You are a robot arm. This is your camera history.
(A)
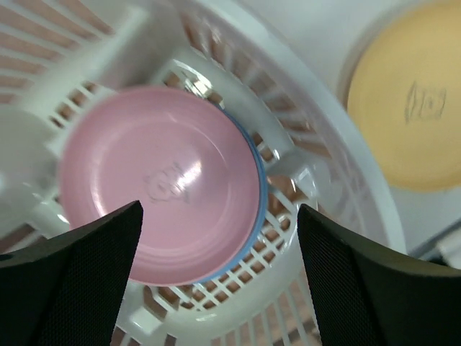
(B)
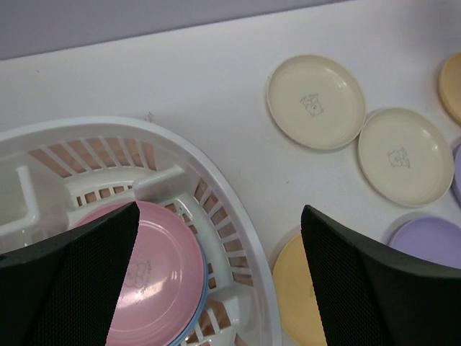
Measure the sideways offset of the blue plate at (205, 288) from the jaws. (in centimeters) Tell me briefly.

About 2.7 cm left, I think.

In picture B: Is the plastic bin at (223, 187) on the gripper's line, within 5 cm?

no

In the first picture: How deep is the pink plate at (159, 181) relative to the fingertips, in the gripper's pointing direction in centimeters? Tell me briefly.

9.9 cm forward.

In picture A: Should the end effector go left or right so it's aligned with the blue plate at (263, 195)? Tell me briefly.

Right, I think.

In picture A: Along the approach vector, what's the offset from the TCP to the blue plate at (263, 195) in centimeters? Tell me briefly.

8.3 cm more.

